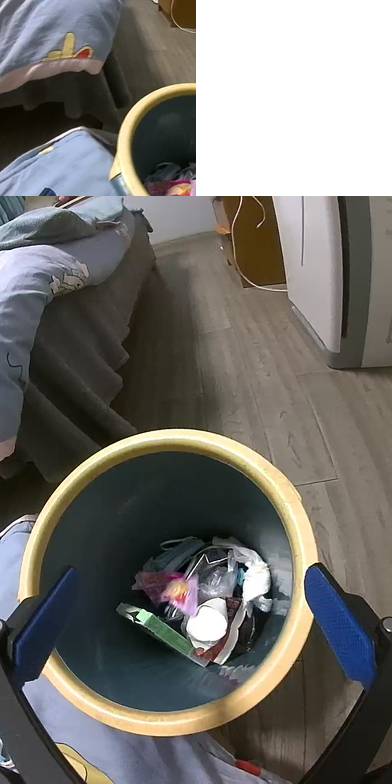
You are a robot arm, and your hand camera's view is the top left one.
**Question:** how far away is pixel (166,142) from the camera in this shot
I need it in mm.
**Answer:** 361 millimeters.

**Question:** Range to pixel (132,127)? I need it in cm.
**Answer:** 25.8 centimeters.

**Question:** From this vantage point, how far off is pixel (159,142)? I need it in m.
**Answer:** 0.354 meters.

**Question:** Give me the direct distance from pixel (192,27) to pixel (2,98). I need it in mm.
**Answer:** 1241 millimeters.

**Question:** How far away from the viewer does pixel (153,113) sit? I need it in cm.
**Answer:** 29.9 centimeters.

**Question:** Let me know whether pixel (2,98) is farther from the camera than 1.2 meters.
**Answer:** No.

